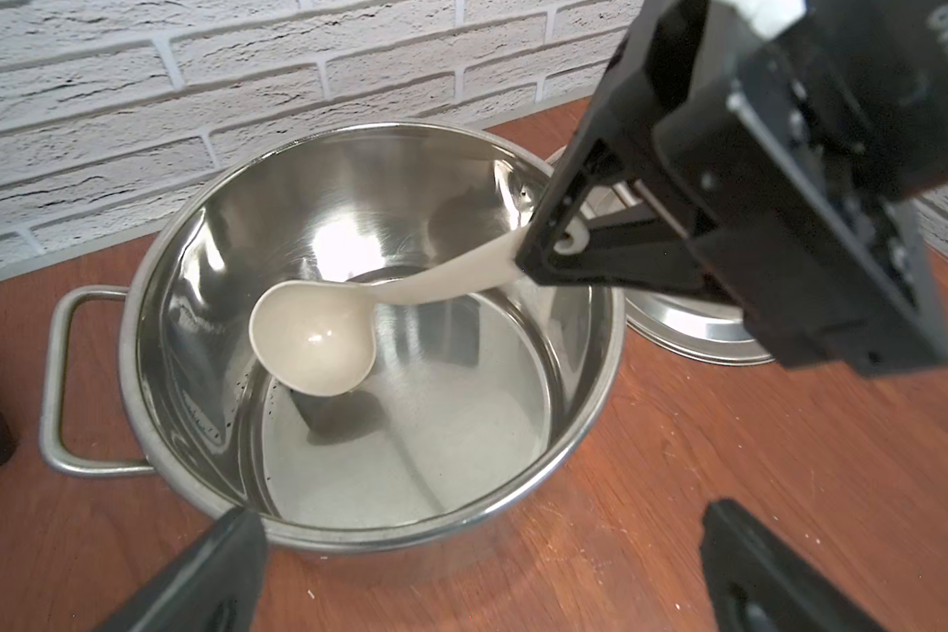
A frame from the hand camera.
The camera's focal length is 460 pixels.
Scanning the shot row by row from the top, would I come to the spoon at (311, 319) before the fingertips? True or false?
True
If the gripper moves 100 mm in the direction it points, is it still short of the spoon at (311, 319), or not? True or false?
True
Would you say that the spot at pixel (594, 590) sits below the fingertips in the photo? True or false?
True
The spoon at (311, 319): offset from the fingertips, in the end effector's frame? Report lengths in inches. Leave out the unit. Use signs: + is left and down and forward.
+4.5, +3.3, +7.5
